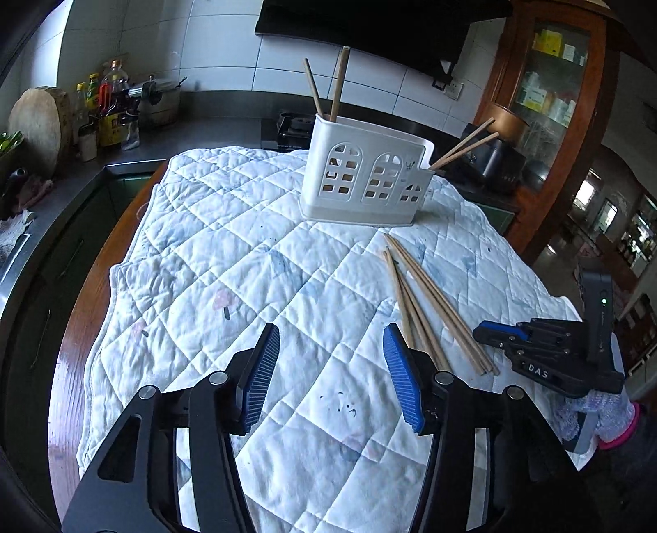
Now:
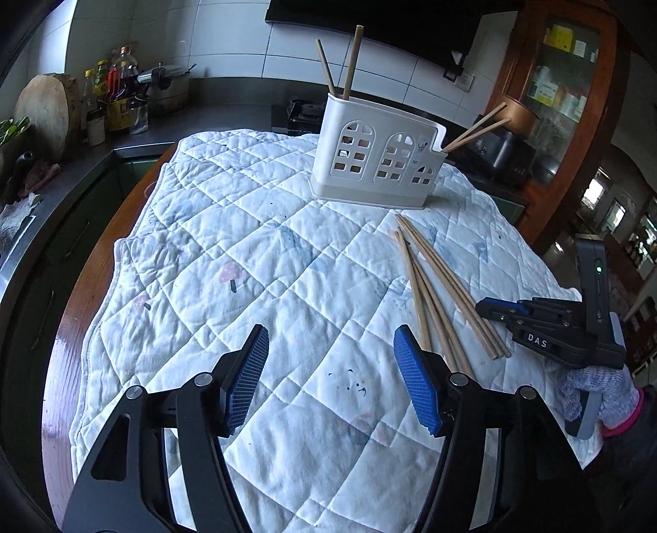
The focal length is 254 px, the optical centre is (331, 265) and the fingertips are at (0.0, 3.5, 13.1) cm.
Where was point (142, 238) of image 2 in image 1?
[136, 265]
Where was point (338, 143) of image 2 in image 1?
[326, 165]
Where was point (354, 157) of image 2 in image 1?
[343, 179]
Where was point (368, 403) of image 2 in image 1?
[358, 423]
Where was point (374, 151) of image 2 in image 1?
[362, 172]
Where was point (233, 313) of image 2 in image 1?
[227, 339]
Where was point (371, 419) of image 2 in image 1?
[361, 438]
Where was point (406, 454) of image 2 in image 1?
[395, 469]
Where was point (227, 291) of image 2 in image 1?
[221, 318]
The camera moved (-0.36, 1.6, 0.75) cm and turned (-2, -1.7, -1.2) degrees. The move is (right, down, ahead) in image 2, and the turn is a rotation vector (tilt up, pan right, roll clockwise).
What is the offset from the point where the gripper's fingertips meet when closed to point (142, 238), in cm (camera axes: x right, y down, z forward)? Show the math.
Same point in image 1: (136, 265)
Lens distortion: too large to triangulate
Depth by eye: about 21.3 cm
Right of the camera: about -20.1 cm
Down from the camera: about -2.8 cm
Offset = (right, down, depth) - fingertips = (-20.1, -2.8, 21.3) - (0.0, 3.5, 13.1) = (-20.1, -6.3, 8.2) cm
If I closed now, would that point be between the fingertips? no
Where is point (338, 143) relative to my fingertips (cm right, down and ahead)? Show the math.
Same point in image 1: (326, 165)
Lens distortion: too large to triangulate
Depth by eye: about 29.2 cm
Right of the camera: about 1.0 cm
Down from the camera: about -15.3 cm
Offset = (right, down, depth) - fingertips = (1.0, -15.3, 29.2) - (0.0, 3.5, 13.1) = (1.0, -18.8, 16.1) cm
If I closed now, would that point be between the fingertips? no
